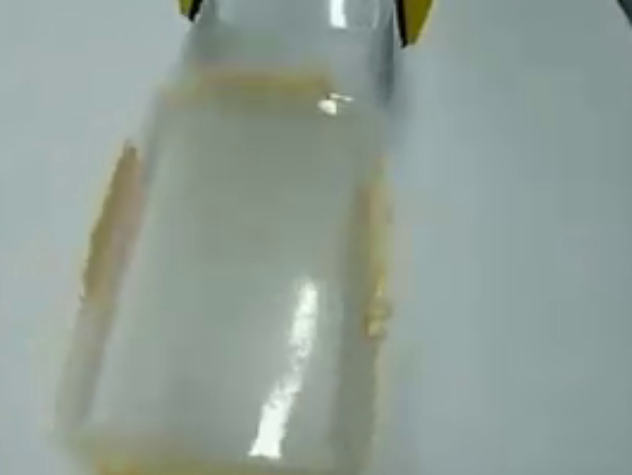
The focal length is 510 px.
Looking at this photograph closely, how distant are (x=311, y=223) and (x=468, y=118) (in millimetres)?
107

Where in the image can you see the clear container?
(230,323)

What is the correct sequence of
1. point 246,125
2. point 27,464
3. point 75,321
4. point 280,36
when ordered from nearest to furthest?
point 27,464
point 75,321
point 246,125
point 280,36

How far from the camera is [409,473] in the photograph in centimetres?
16.4

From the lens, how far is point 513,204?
0.225 m

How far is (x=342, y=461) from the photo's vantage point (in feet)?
0.535

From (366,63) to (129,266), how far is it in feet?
0.530

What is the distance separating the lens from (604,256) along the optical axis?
0.219m

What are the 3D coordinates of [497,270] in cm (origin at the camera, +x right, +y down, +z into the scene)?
(7.8, 1.3, 20.7)

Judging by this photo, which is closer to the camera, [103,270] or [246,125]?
[103,270]

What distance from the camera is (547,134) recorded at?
0.252 metres

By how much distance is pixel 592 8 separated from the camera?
1.111 feet

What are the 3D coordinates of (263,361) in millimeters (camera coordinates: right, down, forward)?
(-18, 45, 177)

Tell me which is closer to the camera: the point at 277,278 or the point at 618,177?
the point at 277,278

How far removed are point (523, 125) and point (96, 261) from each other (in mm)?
222

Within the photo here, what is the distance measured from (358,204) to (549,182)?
4.10 inches

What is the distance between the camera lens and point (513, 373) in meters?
0.186

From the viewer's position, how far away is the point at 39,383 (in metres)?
0.162
